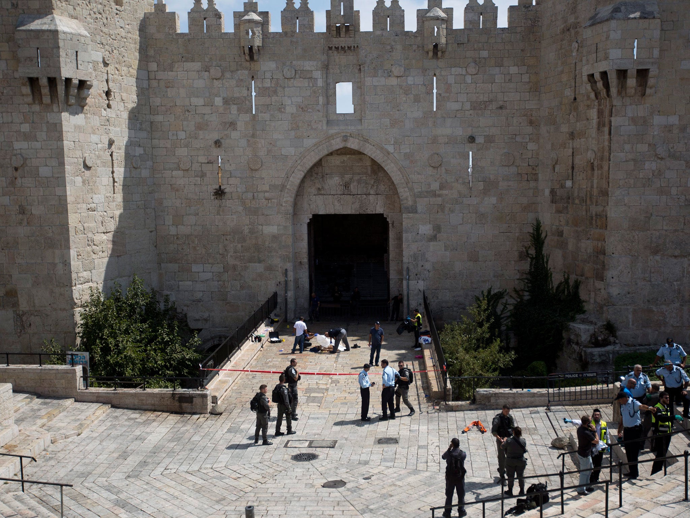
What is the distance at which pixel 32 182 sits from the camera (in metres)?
18.9

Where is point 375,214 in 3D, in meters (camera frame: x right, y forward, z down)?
(1.37, 32.88, -1.99)

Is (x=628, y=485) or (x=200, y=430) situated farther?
(x=200, y=430)

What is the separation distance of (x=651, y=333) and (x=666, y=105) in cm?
578

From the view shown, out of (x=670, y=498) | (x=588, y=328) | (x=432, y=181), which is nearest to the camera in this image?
(x=670, y=498)

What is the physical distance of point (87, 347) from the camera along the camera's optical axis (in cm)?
1866

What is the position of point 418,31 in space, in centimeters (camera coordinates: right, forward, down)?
(222, 2219, -689)

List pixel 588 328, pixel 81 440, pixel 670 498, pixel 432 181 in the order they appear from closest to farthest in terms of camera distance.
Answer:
1. pixel 670 498
2. pixel 81 440
3. pixel 588 328
4. pixel 432 181

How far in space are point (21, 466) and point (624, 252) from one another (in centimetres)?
1450

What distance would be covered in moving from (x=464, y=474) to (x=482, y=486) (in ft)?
3.54

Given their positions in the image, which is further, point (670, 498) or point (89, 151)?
point (89, 151)

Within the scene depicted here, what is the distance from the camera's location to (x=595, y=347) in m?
18.9

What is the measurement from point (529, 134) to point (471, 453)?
12.0 meters

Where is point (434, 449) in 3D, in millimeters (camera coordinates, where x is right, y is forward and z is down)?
(1685, 13812, 3589)

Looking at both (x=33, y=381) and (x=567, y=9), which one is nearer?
(x=33, y=381)

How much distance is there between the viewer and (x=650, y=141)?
18.4 m

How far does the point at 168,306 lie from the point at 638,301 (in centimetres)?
1362

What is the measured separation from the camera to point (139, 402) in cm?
1659

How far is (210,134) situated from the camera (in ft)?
74.4

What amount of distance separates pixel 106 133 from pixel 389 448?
40.1 feet

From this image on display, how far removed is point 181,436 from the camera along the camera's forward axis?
1488 centimetres

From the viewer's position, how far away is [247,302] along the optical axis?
913 inches

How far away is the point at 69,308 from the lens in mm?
19156
